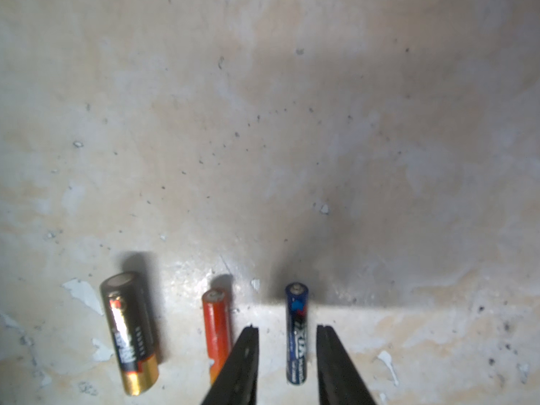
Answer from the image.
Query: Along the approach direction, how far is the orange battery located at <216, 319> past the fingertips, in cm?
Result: It's 0.8 centimeters.
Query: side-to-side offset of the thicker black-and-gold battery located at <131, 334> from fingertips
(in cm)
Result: 6.4 centimeters left, more or less.
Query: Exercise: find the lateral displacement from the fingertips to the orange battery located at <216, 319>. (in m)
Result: 0.029 meters left, more or less.
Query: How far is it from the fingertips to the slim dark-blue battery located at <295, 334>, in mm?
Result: Close to 8 millimeters.
